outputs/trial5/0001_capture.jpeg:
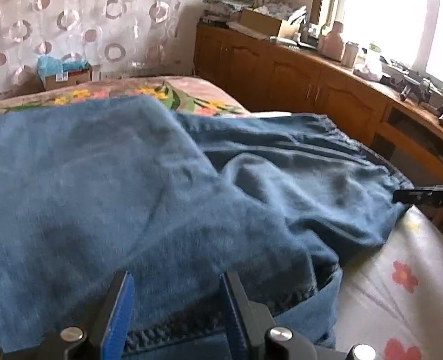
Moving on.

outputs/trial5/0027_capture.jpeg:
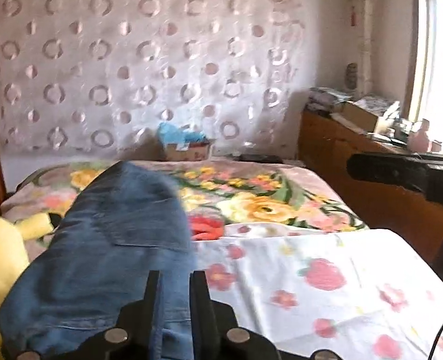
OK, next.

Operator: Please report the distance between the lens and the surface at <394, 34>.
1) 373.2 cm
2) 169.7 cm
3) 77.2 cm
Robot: 2
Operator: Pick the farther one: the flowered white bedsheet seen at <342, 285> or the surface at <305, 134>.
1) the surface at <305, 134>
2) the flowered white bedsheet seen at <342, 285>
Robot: 1
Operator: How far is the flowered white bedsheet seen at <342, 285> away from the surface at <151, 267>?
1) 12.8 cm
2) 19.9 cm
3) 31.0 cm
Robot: 3
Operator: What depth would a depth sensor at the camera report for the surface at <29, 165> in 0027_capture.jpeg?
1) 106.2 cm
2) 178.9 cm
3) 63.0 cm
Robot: 2
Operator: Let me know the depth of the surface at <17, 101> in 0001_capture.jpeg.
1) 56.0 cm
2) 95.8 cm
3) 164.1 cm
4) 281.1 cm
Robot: 2
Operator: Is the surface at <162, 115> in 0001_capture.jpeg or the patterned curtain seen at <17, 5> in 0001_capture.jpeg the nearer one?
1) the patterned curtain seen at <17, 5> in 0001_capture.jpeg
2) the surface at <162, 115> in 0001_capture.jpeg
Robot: 2
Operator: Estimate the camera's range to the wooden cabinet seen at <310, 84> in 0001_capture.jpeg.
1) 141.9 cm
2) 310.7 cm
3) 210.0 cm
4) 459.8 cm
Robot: 1
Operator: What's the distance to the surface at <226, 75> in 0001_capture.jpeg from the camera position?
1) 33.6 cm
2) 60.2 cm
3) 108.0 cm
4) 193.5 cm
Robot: 4
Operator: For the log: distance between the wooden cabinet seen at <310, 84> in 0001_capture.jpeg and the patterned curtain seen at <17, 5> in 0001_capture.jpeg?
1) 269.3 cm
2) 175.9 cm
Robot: 2
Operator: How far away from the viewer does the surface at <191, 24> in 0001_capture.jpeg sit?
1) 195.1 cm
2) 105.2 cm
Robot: 1
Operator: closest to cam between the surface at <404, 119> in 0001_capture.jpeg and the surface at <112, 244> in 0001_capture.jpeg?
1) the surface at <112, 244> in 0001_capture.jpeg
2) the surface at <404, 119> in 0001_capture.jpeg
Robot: 1
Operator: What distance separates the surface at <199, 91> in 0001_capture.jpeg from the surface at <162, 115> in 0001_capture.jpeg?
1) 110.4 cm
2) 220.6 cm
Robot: 1
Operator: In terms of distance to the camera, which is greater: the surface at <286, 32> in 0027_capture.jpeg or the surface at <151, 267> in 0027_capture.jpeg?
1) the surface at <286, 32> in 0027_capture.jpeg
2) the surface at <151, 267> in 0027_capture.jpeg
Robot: 1
